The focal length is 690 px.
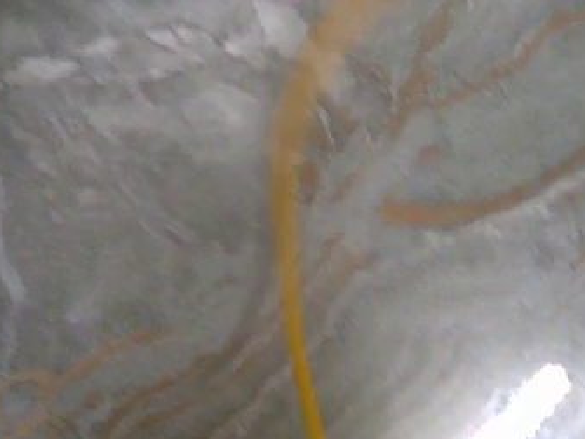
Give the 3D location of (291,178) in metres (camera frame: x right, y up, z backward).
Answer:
(0.000, 0.005, -0.093)

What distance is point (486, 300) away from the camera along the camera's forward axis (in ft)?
0.314

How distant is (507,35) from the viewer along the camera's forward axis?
0.095 metres

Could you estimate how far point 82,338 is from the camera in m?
0.092

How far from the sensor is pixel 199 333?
0.093 metres

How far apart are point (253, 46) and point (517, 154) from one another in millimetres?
39

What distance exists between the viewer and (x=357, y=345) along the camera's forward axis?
0.095 metres

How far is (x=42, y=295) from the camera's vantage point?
0.299 ft

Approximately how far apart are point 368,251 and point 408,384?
20mm

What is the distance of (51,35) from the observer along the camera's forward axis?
91 mm

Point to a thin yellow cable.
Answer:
[291, 243]

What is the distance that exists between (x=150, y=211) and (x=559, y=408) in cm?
6.5

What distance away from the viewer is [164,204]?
9.2cm

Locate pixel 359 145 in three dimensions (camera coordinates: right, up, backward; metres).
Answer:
(0.009, 0.010, -0.094)

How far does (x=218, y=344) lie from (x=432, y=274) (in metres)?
0.031
